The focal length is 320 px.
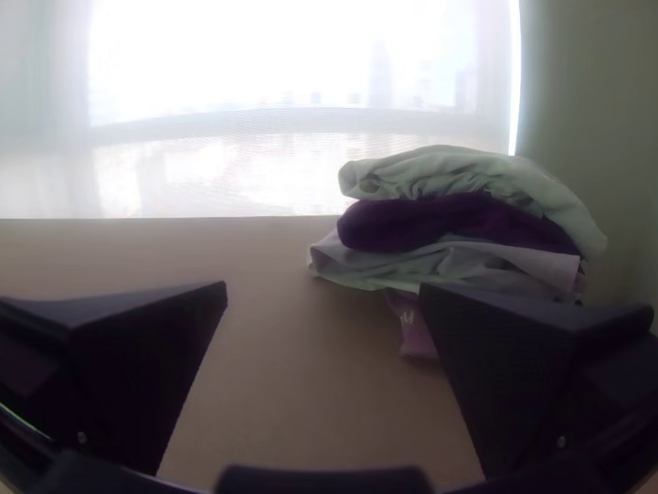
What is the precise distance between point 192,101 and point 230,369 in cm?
63.0

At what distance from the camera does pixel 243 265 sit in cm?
40.0

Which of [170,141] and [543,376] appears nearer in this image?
[543,376]

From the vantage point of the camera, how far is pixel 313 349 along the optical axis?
271mm

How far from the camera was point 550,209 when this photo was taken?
224 millimetres

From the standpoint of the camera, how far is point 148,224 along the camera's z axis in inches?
20.12

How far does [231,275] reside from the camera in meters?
0.378

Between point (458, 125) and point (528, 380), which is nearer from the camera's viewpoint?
point (528, 380)

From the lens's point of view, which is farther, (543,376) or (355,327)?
(355,327)

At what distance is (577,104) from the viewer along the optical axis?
0.481m

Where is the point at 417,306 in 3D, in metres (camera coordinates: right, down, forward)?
(0.081, 0.057, 0.281)

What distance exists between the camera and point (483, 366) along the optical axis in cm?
7.1

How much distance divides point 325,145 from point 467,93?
1.244 ft

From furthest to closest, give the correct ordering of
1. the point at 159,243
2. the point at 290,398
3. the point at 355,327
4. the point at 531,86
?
the point at 531,86, the point at 159,243, the point at 355,327, the point at 290,398

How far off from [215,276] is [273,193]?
0.400 metres

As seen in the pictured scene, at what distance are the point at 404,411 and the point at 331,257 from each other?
163 millimetres

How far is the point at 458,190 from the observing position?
0.266 m

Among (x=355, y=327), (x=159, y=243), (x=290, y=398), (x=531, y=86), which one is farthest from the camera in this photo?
(x=531, y=86)

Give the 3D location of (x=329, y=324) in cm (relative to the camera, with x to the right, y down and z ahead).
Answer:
(0.1, 7.6, 30.3)

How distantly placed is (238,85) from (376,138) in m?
0.344

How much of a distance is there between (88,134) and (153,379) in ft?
2.949

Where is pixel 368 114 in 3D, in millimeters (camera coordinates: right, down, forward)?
(92, -299, 668)

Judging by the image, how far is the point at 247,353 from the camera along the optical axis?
0.263m
